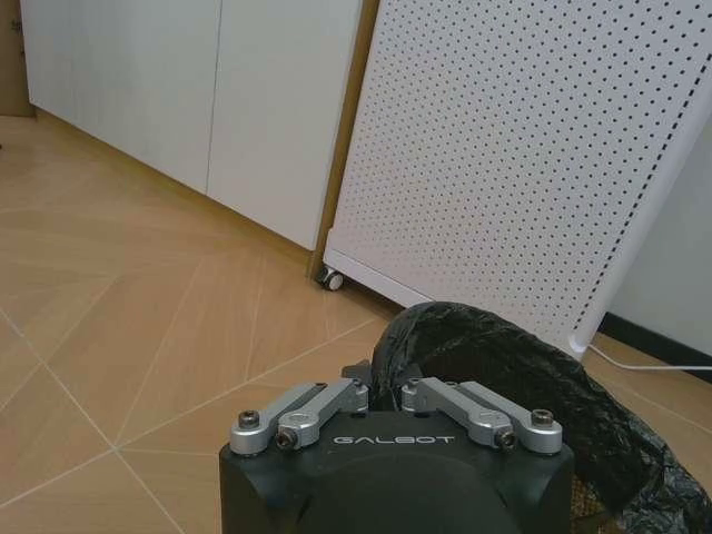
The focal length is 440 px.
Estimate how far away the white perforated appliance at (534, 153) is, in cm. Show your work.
Physical size ≈ 53.3 cm
Edge pixels: (357, 115), (671, 184)
Apparent size = √((671 − 357)² + (184 − 115)²) = 321 px
Depth = focal length × physical size ÷ apparent size = 440 × 53.3 ÷ 321 = 73.1 cm
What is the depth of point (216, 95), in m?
1.061
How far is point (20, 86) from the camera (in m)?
1.726
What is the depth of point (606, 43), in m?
0.590
